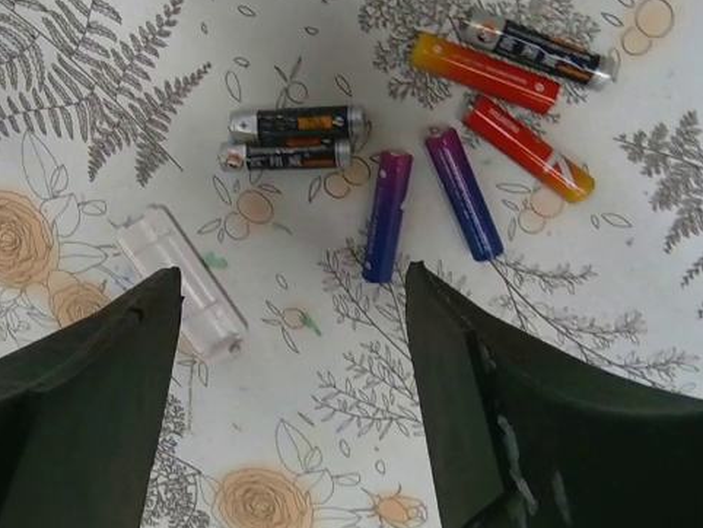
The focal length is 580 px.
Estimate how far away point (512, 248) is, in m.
0.186
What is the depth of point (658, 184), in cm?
17.3
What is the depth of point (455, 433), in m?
0.105
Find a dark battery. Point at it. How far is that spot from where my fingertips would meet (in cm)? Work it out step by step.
Where the fingertips would meet: at (292, 281), depth ≈ 14.9 cm
Dark battery: at (503, 37), depth ≈ 16.0 cm
Forward = object depth - fingertip depth = 16.0 - 14.9 = 1.1 cm
Right of the fingertips ≈ 5.9 cm
Down from the fingertips ≈ -6.7 cm
Total distance = √(forward² + right² + down²) = √(1.1² + 5.9² + (-6.7)²) = 9.0 cm
